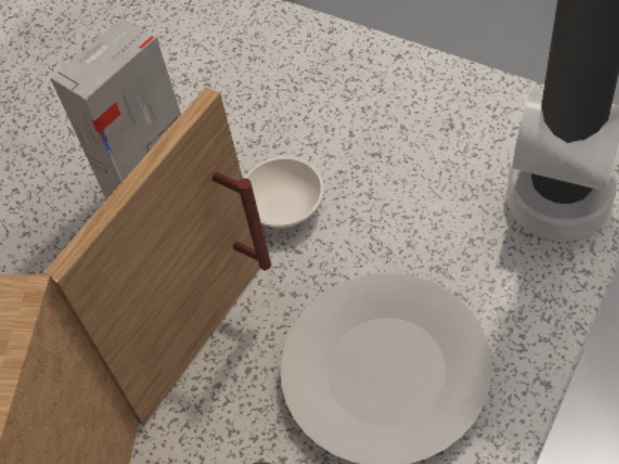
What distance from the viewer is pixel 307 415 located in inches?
33.86

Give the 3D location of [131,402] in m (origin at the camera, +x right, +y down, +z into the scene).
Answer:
(-0.146, 0.140, 0.845)

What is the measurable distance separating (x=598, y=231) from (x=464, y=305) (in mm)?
160

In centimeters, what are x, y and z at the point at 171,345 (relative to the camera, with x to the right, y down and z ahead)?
(-11.6, 9.6, 86.6)

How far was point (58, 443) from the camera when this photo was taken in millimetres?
713

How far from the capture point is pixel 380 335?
906mm

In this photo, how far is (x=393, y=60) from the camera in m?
1.09

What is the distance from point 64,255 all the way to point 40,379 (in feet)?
0.27

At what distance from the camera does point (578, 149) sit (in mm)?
854

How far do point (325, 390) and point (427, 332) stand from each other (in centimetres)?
10.6

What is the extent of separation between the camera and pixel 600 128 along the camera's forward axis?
0.85 metres

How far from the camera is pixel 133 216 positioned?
0.73m

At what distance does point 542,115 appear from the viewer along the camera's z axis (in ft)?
2.83

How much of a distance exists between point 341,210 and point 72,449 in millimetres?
368
